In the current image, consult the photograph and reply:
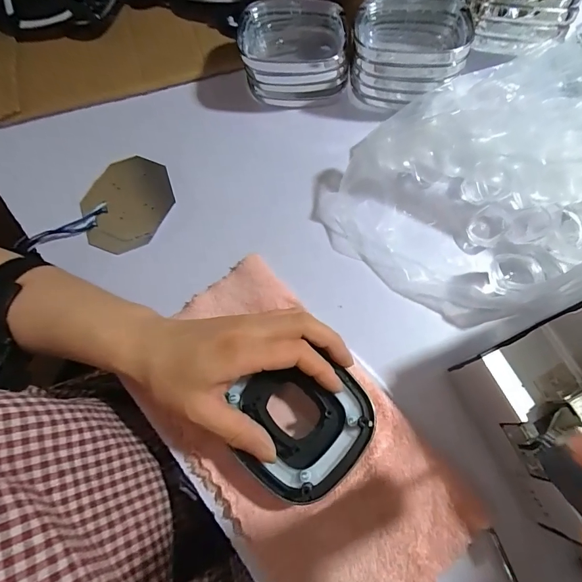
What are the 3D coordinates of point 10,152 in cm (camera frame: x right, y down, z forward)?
(-37.6, -19.2, 54.6)

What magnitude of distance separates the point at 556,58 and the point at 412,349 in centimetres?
34.1

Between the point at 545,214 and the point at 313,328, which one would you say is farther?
the point at 545,214

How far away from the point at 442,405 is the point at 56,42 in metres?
0.608

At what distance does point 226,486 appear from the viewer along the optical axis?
1.032 ft

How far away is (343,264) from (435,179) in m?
0.141

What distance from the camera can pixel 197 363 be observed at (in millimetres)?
281

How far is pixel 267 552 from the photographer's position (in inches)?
11.75

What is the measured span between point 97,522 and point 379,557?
0.644 ft

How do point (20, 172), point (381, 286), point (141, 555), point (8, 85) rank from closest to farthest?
1. point (141, 555)
2. point (381, 286)
3. point (8, 85)
4. point (20, 172)

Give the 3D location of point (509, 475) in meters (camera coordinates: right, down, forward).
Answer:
(0.164, 0.136, 0.281)

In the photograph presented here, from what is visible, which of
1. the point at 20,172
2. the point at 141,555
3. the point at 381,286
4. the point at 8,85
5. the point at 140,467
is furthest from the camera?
the point at 20,172

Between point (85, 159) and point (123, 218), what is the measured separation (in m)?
0.219

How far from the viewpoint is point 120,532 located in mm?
287

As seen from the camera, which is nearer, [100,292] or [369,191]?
[100,292]

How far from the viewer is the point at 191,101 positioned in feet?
1.491

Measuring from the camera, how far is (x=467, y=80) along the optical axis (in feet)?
1.179

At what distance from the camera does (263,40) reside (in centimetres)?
43.6

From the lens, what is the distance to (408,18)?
0.390 metres

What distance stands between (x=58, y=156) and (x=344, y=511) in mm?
565

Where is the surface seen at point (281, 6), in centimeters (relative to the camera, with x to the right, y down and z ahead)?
(-1.0, -31.5, 40.1)

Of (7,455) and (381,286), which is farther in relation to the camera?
(381,286)

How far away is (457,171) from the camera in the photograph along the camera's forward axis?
378 mm
